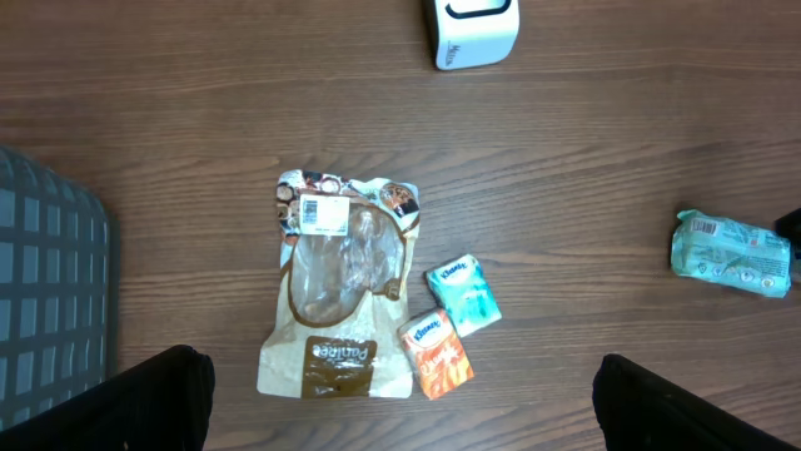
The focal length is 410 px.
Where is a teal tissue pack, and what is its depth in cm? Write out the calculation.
Pixel: (727, 252)
Endpoints: (726, 285), (741, 223)
Size in the image = sqrt((741 - 726)**2 + (285 - 223)**2) = 64 px
True size ~ 7.2 cm
Depth = focal length * true size / size in the image = 410 * 7.2 / 64 = 46.1 cm
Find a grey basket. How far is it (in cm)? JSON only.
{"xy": [59, 257], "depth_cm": 31.1}
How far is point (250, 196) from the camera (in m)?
0.44
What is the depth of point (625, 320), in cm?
45.2
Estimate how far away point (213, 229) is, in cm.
43.2
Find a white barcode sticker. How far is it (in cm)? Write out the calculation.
Pixel: (323, 208)
Endpoints: (300, 213), (348, 216)
Size in the image = sqrt((348 - 300)**2 + (216 - 213)**2) = 48 px
True size ~ 4.7 cm
Depth = focal length * true size / size in the image = 410 * 4.7 / 48 = 40.1 cm
